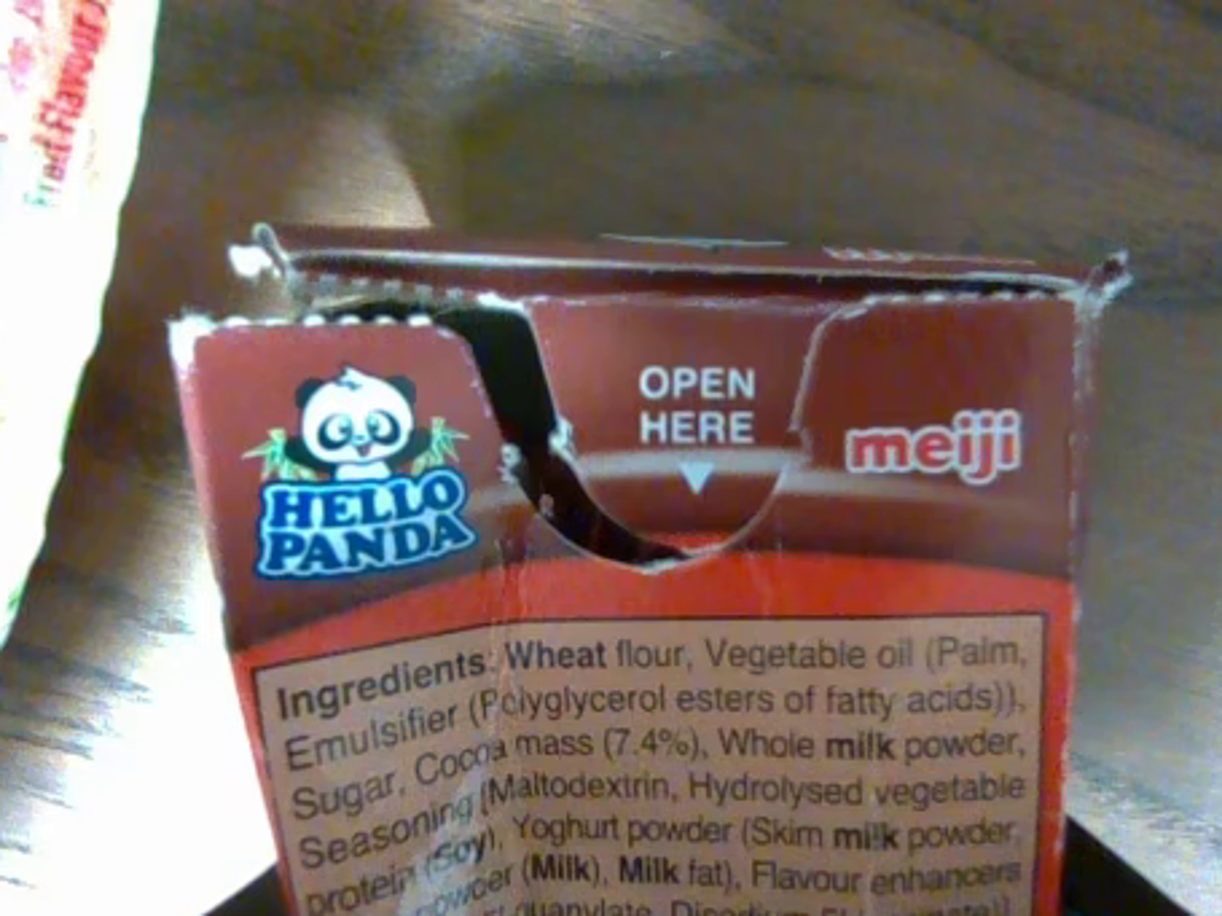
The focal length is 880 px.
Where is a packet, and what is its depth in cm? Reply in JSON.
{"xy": [637, 484], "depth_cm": 5.6}
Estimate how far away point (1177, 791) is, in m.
0.108
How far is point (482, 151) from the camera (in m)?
0.092
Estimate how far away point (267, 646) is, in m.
0.054
